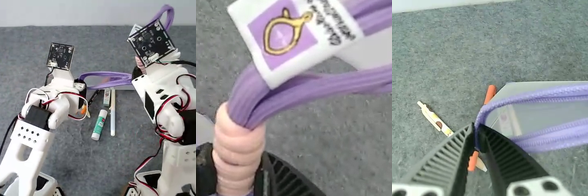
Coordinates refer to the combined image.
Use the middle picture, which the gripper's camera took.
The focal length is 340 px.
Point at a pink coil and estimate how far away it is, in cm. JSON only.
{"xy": [235, 141], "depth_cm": 9.6}
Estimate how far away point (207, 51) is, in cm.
45.3
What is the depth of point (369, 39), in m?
0.48
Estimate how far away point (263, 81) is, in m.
0.09
